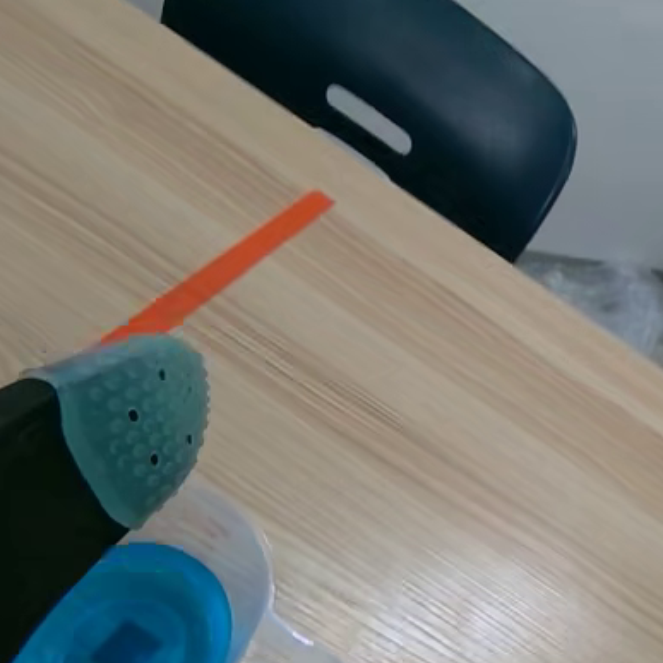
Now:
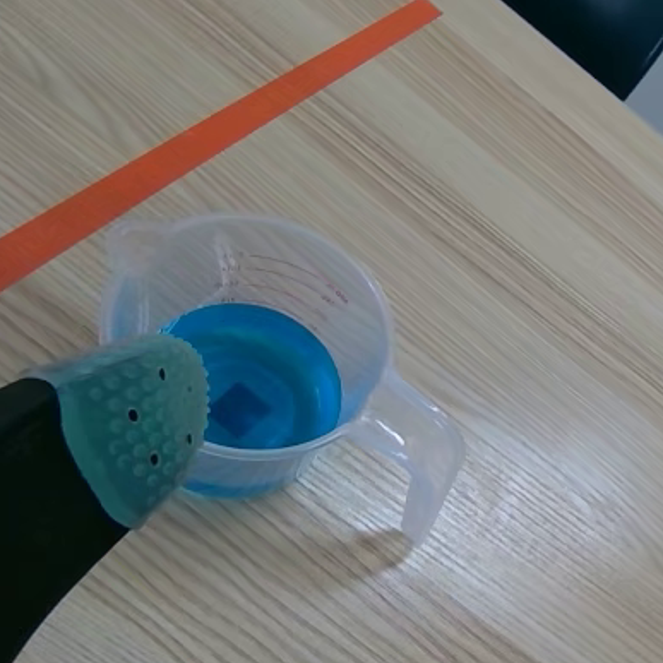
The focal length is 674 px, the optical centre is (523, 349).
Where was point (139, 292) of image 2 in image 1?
hidden
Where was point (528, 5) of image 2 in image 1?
[423, 180]
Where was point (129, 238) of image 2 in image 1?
hidden
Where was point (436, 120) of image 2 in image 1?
[330, 310]
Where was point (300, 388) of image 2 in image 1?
[191, 617]
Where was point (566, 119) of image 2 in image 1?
[459, 290]
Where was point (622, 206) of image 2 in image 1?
[517, 370]
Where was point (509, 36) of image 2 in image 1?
[401, 216]
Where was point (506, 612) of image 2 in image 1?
out of view
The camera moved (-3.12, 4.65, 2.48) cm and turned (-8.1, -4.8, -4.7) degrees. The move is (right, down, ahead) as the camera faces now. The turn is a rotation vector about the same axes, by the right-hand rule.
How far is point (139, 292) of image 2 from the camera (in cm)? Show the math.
In image 1: hidden, so can't triangulate
Estimated depth ≈ 22.2 cm
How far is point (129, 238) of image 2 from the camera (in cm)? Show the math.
In image 1: hidden, so can't triangulate
Estimated depth ≈ 30.4 cm
